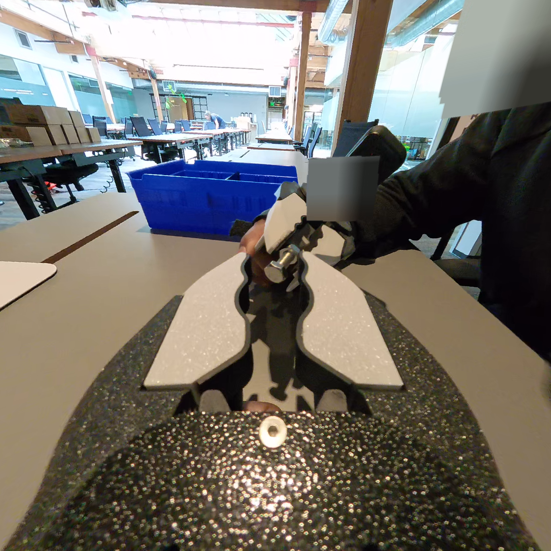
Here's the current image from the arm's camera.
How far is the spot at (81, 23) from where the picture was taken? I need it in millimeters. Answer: 4697 mm
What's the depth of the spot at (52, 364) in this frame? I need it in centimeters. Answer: 19.6 cm
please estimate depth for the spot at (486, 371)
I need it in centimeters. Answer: 20.9 cm
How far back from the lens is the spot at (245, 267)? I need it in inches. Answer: 4.5 in
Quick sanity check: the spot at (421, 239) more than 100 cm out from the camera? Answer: yes
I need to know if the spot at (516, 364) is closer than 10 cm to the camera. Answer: no
